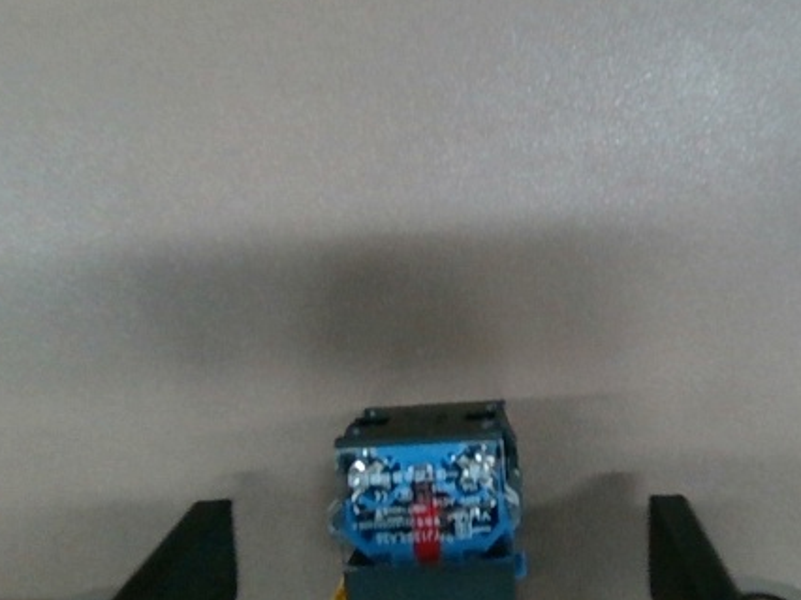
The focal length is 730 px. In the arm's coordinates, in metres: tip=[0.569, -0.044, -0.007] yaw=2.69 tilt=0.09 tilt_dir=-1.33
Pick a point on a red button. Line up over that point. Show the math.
Red button: at (427, 535)
Spot straight below the gripper: (441, 512)
Offset right in the image ≈ 0.001 m
Offset up in the image ≈ 0.006 m (as if seen from straight overhead; perspective puts the point's pixel below the landing spot)
Image right, in the arm's axes = (cos(yaw), sin(yaw)) = (cos(2.69), sin(2.69)) = (-0.900, 0.436)
Image up, in the arm's axes = (-sin(yaw), cos(yaw)) = (-0.436, -0.900)
Move = offset right * image right + offset up * image up = 0.001 * (-0.900, 0.436) + 0.006 * (-0.436, -0.900) = (-0.004, -0.005) m
New position = tip + move = (0.569, -0.044) + (-0.004, -0.005) = (0.565, -0.049) m
Length of the move = sqrt((-0.004)^2 + (-0.005)^2) = 0.006 m
Lined up before the move (within 0.02 m)? 0.006 < 0.02, so yes
